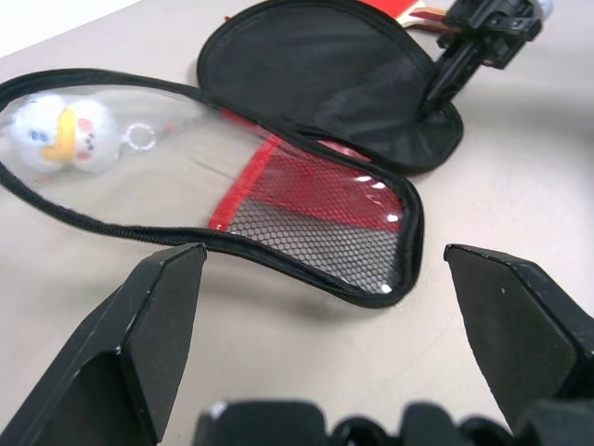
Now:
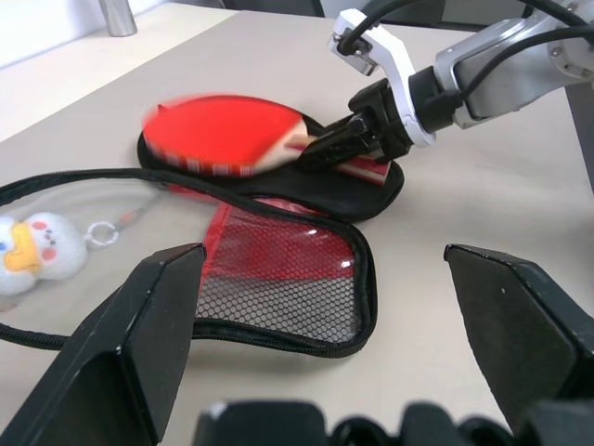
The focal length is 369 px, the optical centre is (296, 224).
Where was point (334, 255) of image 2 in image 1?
[382, 207]
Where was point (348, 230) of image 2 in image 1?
[401, 184]
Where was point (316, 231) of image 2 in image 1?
[366, 179]
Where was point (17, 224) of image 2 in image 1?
[63, 112]
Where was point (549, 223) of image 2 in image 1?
out of view
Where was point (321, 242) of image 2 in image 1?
[370, 191]
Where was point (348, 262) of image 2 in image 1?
[396, 216]
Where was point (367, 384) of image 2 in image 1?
[398, 339]
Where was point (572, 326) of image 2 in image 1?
on the gripper
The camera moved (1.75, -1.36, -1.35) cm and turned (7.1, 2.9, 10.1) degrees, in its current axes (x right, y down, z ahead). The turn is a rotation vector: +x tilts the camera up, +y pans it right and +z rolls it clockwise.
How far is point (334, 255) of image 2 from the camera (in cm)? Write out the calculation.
In image 1: (382, 207)
Lens distortion: small
Corrected for the turn = (382, 207) rotated by (-7.1, -2.9, -10.1) degrees = (362, 239)
Disparity in x = 362 - 334 = 28 px
Pixels from centre = 362 - 296 = 66 px
Depth = (focal length * move right - pixels from centre * move ahead) / disparity = (369 * 1.75 - 66 * (-1.35)) / 28 = (645.75 - (-89.1)) / 28 = 734.85 / 28 = 26.2 cm
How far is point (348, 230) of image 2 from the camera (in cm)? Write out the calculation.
In image 1: (401, 184)
Lens distortion: small
Corrected for the turn = (401, 184) rotated by (-7.1, -2.9, -10.1) degrees = (376, 214)
Disparity in x = 376 - 348 = 28 px
Pixels from centre = 376 - 296 = 80 px
Depth = (focal length * move right - pixels from centre * move ahead) / disparity = (369 * 1.75 - 80 * (-1.35)) / 28 = (645.75 - (-108)) / 28 = 753.75 / 28 = 26.9 cm
